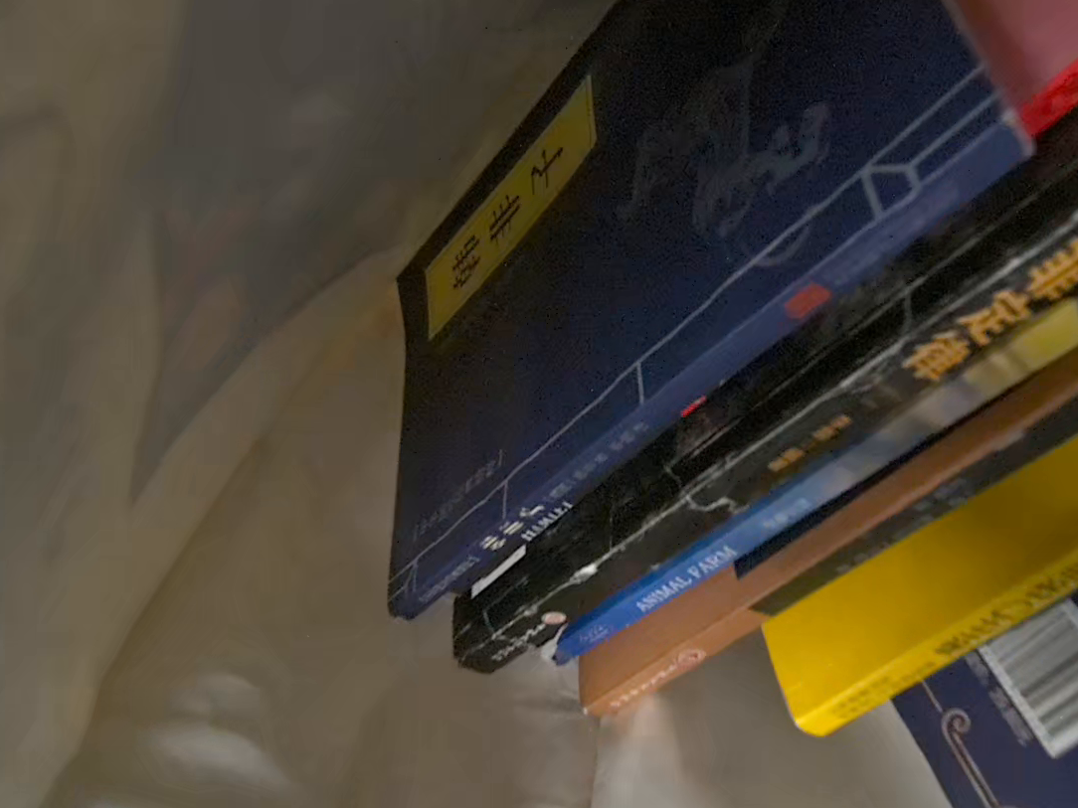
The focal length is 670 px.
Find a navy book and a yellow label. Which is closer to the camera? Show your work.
Navy book: at (773, 118), depth ≈ 11.7 cm
Yellow label: at (521, 197), depth ≈ 19.2 cm
Comparison: 11.7 < 19.2
Closer to the camera: navy book
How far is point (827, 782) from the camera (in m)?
0.15
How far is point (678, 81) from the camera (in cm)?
14.7
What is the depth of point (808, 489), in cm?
12.7
